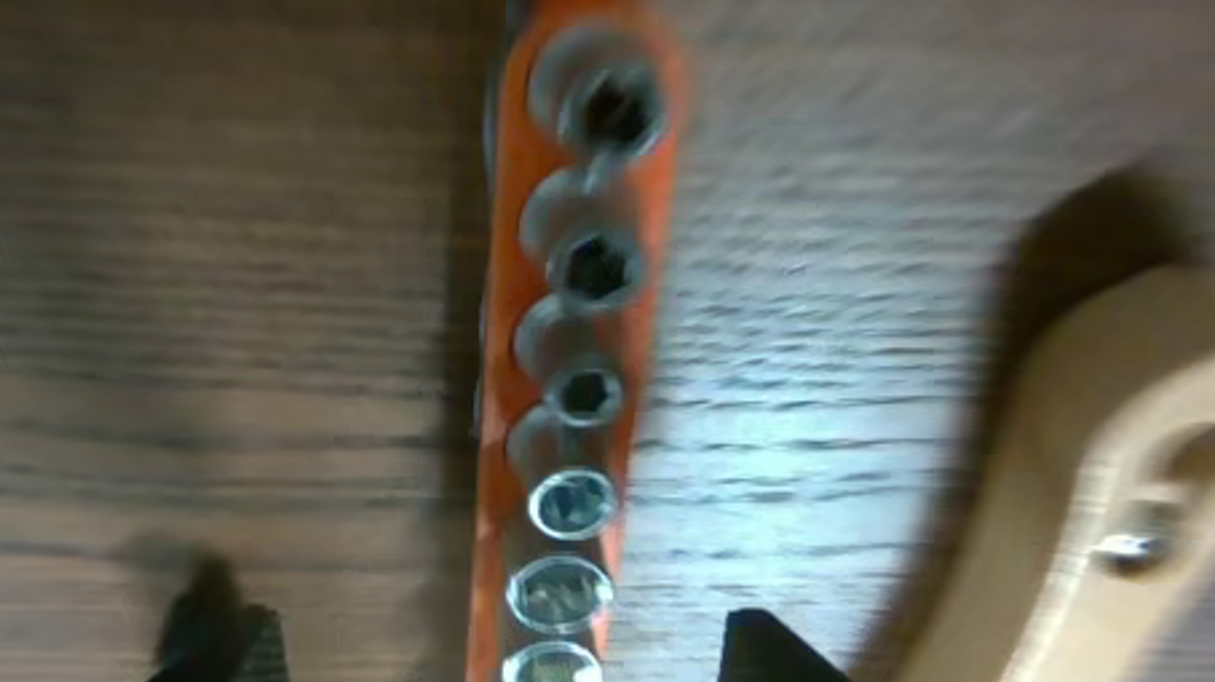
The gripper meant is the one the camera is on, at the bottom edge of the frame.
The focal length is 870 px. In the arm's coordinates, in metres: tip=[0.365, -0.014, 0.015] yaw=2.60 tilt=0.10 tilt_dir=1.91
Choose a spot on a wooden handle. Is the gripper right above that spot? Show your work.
Wooden handle: at (1176, 399)
Going straight down, the gripper lands at: (490, 578)
Error right in the picture ≈ 0.071 m
Error up in the picture ≈ 0.027 m
Picture right, in the arm's axes = (cos(yaw), sin(yaw)) = (cos(2.60), sin(2.60)) = (-0.857, 0.516)
Picture up, in the arm's axes = (-sin(yaw), cos(yaw)) = (-0.516, -0.857)
Move = error right × picture right + error up × picture up = 0.071 × (-0.857, 0.516) + 0.027 × (-0.516, -0.857) = (-0.075, 0.013) m
Target = tip + move = (0.365, -0.014) + (-0.075, 0.013) = (0.290, -0.001) m
Length of the move = √((-0.075)² + 0.013²) = 0.076 m
Lined up (within 0.02 m)? 0.076 ≥ 0.02, so no
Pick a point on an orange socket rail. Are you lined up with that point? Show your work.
Orange socket rail: at (533, 151)
Going straight down, the gripper lands at: (490, 578)
Error right in the picture ≈ 0.003 m
Error up in the picture ≈ 0.053 m
Picture right, in the arm's axes = (cos(yaw), sin(yaw)) = (cos(2.60), sin(2.60)) = (-0.857, 0.516)
Picture up, in the arm's axes = (-sin(yaw), cos(yaw)) = (-0.516, -0.857)
Move = error right × picture right + error up × picture up = 0.003 × (-0.857, 0.516) + 0.053 × (-0.516, -0.857) = (-0.030, -0.044) m
Target = tip + move = (0.365, -0.014) + (-0.030, -0.044) = (0.335, -0.058) m
Length of the move = √((-0.030)² + (-0.044)²) = 0.053 m
Lined up (within 0.02 m)? 0.053 ≥ 0.02, so no
